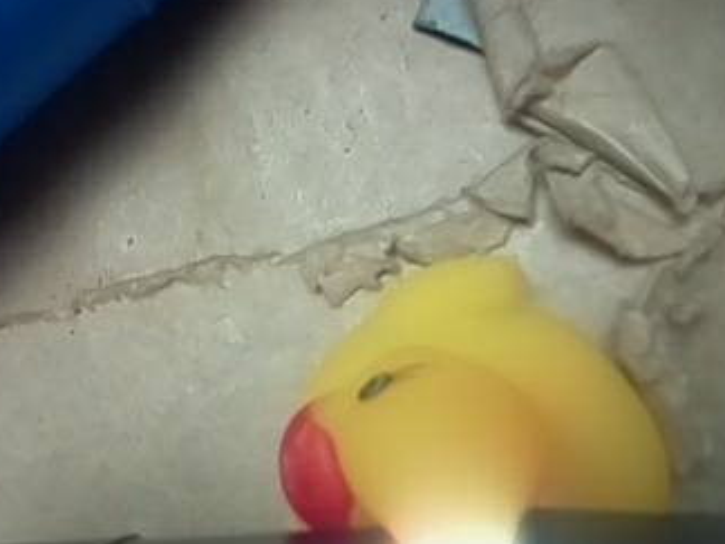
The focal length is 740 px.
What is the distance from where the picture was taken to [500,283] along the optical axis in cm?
6.9

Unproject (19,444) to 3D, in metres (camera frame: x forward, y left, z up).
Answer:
(0.077, 0.035, -0.018)

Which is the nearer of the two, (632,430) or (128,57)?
(632,430)

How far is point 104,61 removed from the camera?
8.3 centimetres

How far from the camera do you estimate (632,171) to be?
0.235 feet

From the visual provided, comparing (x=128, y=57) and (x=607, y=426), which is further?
(x=128, y=57)

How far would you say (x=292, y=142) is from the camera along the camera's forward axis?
0.08 meters

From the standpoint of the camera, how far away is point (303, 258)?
0.249ft

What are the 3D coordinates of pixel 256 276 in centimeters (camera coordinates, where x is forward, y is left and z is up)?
(7.7, 1.1, 0.0)

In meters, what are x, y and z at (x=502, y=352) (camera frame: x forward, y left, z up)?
(0.063, -0.012, -0.007)

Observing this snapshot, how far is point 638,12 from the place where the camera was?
74mm

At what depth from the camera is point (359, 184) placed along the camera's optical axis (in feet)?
0.25

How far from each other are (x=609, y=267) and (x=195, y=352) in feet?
0.14

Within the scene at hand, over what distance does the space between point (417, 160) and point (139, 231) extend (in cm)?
3.0

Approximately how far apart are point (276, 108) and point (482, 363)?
0.117 feet

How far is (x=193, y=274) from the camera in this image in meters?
0.08

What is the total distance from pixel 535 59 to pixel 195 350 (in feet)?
0.15

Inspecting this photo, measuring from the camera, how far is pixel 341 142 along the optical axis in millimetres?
78

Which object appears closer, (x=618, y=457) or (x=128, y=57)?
(x=618, y=457)

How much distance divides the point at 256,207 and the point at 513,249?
0.088ft
